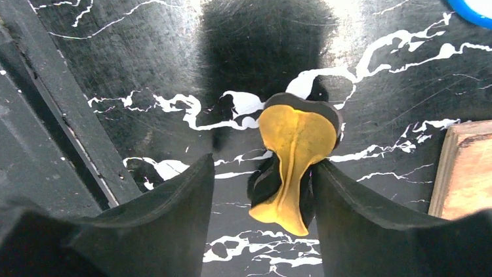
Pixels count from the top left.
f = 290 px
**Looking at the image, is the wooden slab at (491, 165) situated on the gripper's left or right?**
Right

